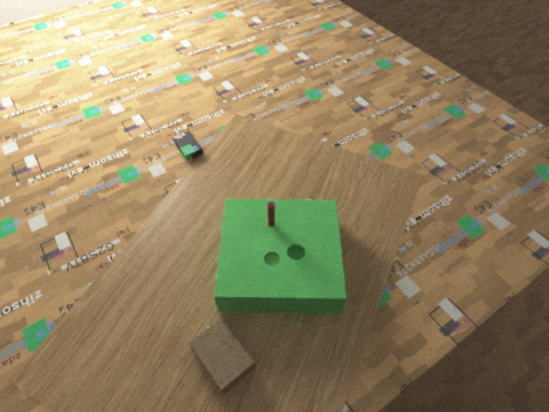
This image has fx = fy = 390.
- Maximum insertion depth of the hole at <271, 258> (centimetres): 0.6 cm
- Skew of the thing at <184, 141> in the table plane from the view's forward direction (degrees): 33 degrees
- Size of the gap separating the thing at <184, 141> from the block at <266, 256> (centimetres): 13.1 cm
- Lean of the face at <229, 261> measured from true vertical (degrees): 90 degrees
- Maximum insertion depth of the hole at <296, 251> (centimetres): 1.5 cm
